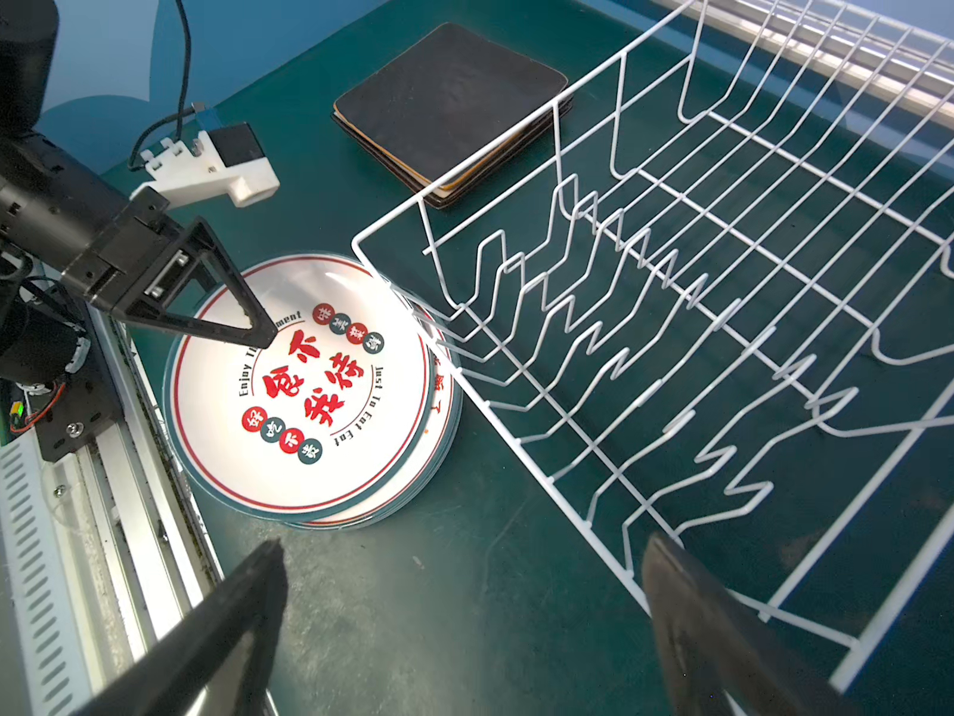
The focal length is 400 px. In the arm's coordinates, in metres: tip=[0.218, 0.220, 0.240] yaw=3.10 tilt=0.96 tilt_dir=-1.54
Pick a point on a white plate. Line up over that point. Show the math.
White plate: pixel (295, 421)
Where the gripper would land: (485, 556)
Error right in the image ≈ -0.140 m
Error up in the image ≈ 0.087 m
Image right, in the arm's axes = (cos(yaw), sin(yaw)) = (cos(3.10), sin(3.10)) = (-0.999, 0.042)
Image up, in the arm's axes = (-sin(yaw), cos(yaw)) = (-0.042, -0.999)
Move = error right × image right + error up × image up = -0.140 × (-0.999, 0.042) + 0.087 × (-0.042, -0.999) = (0.136, -0.093) m
Goal = tip + move = (0.218, 0.220) + (0.136, -0.093) = (0.354, 0.127) m
Distance to move = √(0.136² + (-0.093)²) = 0.165 m
Lined up before moving (within 0.02 m)? 0.165 ≥ 0.02, so no
